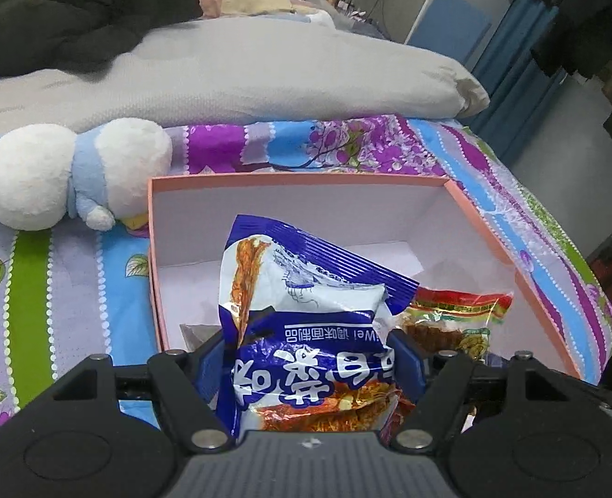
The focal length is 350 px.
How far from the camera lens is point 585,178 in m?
1.621

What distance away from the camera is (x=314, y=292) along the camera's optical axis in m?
0.137

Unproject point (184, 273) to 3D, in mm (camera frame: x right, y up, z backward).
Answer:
(-123, -24, -339)

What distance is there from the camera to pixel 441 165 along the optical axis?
66.0 centimetres

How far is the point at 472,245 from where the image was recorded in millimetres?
372

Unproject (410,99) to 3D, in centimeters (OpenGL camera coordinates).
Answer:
(23.5, 33.9, -71.0)

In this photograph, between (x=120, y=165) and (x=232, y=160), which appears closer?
(x=120, y=165)

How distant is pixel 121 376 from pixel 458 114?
3.734 feet

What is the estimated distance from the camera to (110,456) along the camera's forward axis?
4.8 centimetres

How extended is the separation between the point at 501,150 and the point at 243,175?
229.5 cm

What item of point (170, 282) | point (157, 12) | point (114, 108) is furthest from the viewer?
point (157, 12)

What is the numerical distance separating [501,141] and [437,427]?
244.4cm

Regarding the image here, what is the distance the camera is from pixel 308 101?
1.776 ft

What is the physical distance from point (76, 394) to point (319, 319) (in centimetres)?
9.1

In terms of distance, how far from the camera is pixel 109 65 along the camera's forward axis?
1.530 ft

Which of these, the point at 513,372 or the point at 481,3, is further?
the point at 481,3

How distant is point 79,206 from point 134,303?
11.3 cm

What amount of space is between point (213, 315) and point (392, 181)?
23.1 centimetres

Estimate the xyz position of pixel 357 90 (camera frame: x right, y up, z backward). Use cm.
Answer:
(9.7, 30.4, -61.6)

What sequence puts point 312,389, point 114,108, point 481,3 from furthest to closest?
point 481,3, point 114,108, point 312,389

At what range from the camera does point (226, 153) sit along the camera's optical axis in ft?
1.431

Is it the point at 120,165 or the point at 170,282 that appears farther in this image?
the point at 170,282

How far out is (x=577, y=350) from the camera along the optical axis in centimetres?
43.1
